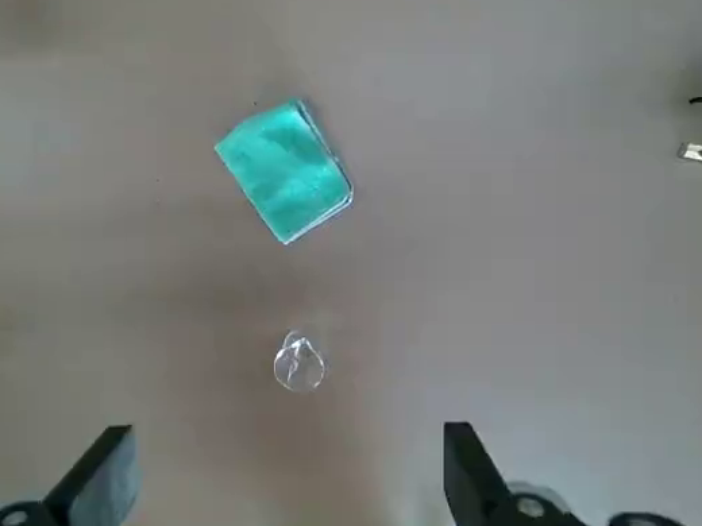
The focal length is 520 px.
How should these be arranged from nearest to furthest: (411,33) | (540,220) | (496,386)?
1. (411,33)
2. (540,220)
3. (496,386)

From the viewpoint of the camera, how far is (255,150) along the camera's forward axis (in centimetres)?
60.3

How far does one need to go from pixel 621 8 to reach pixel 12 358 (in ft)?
2.872

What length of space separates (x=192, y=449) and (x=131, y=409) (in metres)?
0.101

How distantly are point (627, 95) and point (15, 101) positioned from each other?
0.727 metres

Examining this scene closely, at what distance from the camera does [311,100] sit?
608 millimetres

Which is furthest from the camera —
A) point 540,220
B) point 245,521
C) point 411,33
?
point 245,521

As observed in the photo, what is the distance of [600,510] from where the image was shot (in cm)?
73.9

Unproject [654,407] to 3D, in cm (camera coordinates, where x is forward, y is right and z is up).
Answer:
(70.2, 39.2, -18.8)

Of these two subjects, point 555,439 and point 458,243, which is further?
point 555,439

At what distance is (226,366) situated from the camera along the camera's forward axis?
69.3 centimetres

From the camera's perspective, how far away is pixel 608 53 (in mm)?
594

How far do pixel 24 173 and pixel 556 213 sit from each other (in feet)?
2.168

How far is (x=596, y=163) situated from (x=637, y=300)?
0.181 meters

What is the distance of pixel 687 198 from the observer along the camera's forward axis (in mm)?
635

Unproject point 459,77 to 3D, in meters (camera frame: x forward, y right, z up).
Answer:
(0.601, 0.125, 0.214)

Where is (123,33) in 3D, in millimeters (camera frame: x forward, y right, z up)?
(589, -268, 271)

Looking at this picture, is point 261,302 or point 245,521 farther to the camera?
point 245,521

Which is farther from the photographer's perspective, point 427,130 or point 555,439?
point 555,439

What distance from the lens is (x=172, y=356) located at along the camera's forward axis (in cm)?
69.0

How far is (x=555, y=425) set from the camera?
27.95 inches

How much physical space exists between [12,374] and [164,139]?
0.396m

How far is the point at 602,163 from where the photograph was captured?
625mm
